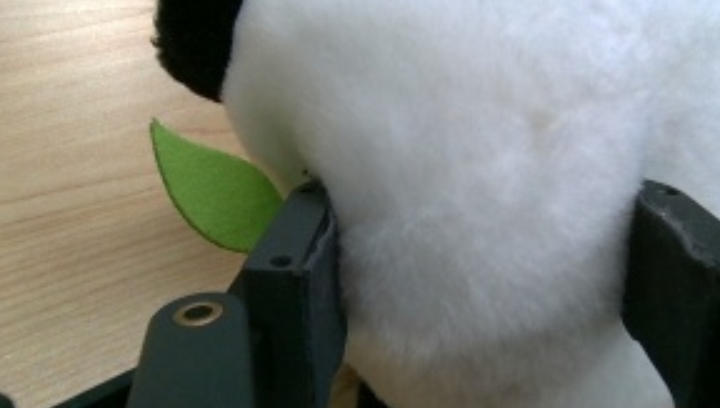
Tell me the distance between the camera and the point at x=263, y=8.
about 8.8 cm

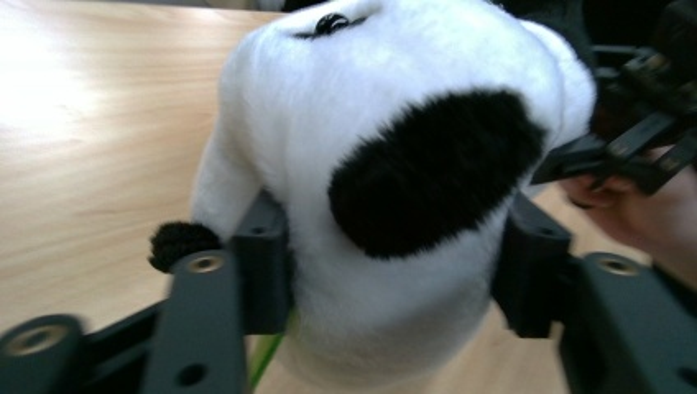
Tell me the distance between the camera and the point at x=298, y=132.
about 8.3 cm

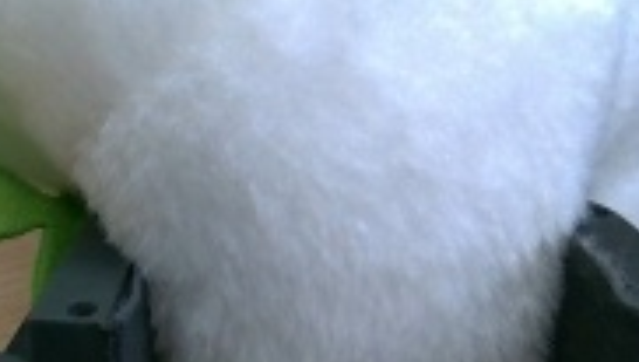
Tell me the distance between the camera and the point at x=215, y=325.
about 8.1 cm

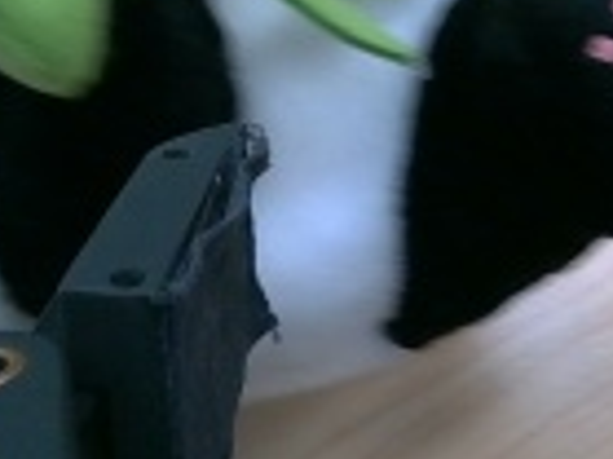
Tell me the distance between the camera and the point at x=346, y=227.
about 15.7 cm

